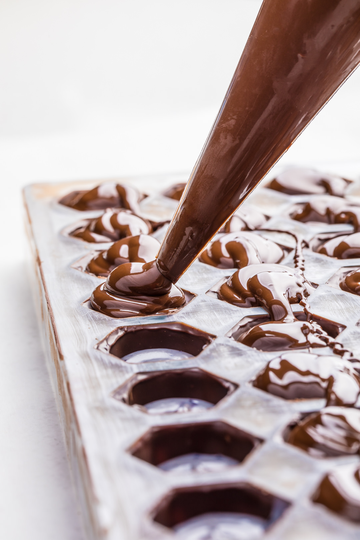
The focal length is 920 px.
**Question:** Give me a length estimate for the hexagonal mold cavity at (x=219, y=511).
**Answer:** 30 mm

